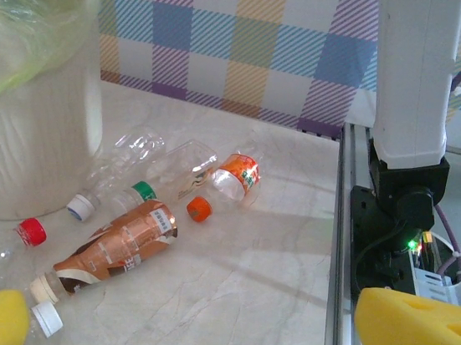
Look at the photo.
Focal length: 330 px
What would the brown-label bottle measure tip to tip, in cm? 13.3
Determine whether the brown-label bottle is narrower than 3 cm. Nope
Where along the depth axis is the brown-label bottle, counting from the camera, in cm? 35.5
